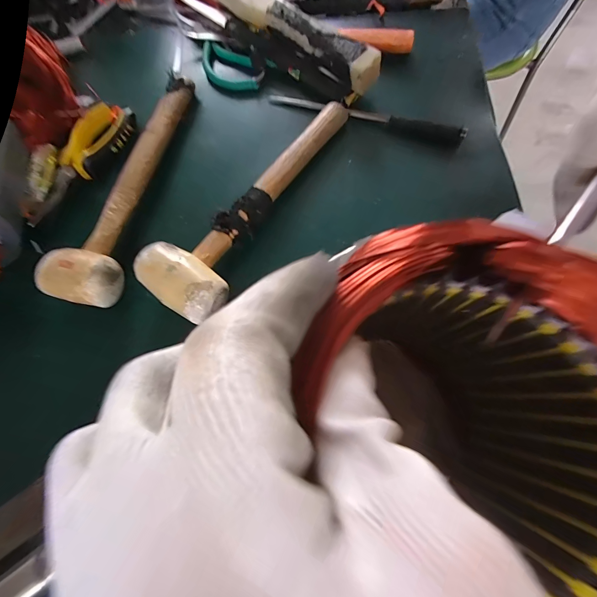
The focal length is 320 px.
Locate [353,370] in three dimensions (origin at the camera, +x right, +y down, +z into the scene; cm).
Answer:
(1.5, 2.0, 9.0)

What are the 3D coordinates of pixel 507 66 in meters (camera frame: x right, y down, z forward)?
(0.529, -0.588, 0.811)

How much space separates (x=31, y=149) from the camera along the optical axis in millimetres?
336

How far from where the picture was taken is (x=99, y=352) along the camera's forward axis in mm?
516

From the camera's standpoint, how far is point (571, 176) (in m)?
0.14

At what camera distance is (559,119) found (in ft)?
4.29

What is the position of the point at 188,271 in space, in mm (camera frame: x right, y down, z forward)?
(-86, -21, 250)

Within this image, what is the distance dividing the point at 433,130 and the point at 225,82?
9.37 inches

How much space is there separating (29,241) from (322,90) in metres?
0.33

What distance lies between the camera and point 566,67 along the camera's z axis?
1.45 m

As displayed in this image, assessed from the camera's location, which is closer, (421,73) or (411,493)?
(411,493)

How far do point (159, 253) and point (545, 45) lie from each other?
112.3 centimetres

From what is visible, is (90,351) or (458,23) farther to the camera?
(90,351)

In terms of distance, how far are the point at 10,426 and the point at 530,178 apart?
1.62 meters

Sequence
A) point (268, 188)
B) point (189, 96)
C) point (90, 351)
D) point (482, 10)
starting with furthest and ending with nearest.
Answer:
point (482, 10)
point (90, 351)
point (189, 96)
point (268, 188)

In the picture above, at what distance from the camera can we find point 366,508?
0.06m

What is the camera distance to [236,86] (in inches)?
14.30

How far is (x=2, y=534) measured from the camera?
8.33 inches

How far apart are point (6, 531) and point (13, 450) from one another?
8.32 inches

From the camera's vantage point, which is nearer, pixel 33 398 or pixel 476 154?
pixel 476 154

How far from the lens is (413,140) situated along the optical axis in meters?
0.34

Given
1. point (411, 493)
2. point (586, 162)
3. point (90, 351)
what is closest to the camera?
point (411, 493)

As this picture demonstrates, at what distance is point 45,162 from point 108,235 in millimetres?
144
